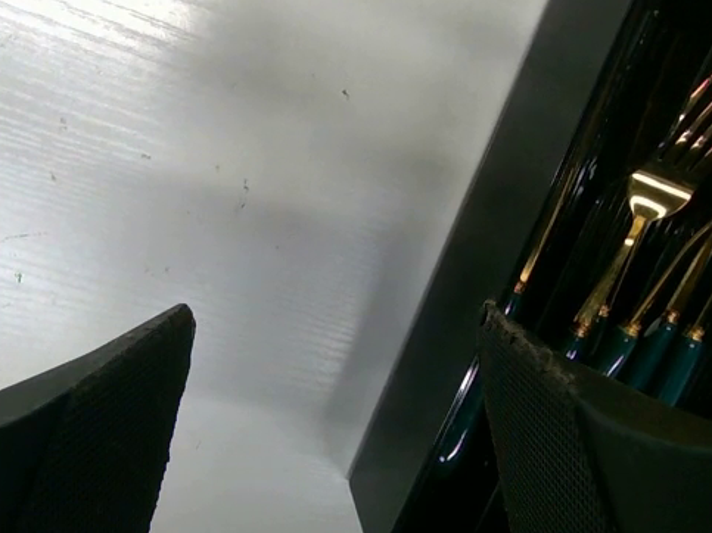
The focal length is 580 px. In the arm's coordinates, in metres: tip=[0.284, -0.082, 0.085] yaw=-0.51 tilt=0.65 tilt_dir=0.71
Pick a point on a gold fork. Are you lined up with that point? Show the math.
Gold fork: at (661, 186)
Going straight down, the gripper lands at: (289, 240)
Gap right in the picture ~ 0.130 m
Gap up in the picture ~ 0.022 m
Picture right, in the arm's axes = (cos(yaw), sin(yaw)) = (cos(-0.51), sin(-0.51)) = (0.873, -0.488)
Picture up, in the arm's axes = (-sin(yaw), cos(yaw)) = (0.488, 0.873)
Move = gap right * picture right + gap up * picture up = 0.130 * (0.873, -0.488) + 0.022 * (0.488, 0.873) = (0.124, -0.044) m
Target = tip + move = (0.284, -0.082) + (0.124, -0.044) = (0.408, -0.126) m
Length of the move = sqrt(0.124**2 + (-0.044)**2) = 0.132 m
Lined up (within 0.02 m)? 0.132 >= 0.02, so no
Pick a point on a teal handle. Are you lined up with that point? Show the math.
Teal handle: at (652, 351)
Going straight down, the gripper lands at: (289, 240)
Gap right in the picture ~ 0.157 m
Gap up in the picture ~ -0.055 m
Picture right, in the arm's axes = (cos(yaw), sin(yaw)) = (cos(-0.51), sin(-0.51)) = (0.873, -0.488)
Picture up, in the arm's axes = (-sin(yaw), cos(yaw)) = (0.488, 0.873)
Move = gap right * picture right + gap up * picture up = 0.157 * (0.873, -0.488) + (-0.055) * (0.488, 0.873) = (0.110, -0.125) m
Target = tip + move = (0.284, -0.082) + (0.110, -0.125) = (0.394, -0.207) m
Length of the move = sqrt(0.110**2 + (-0.125)**2) = 0.167 m
Lined up (within 0.02 m)? 0.167 >= 0.02, so no
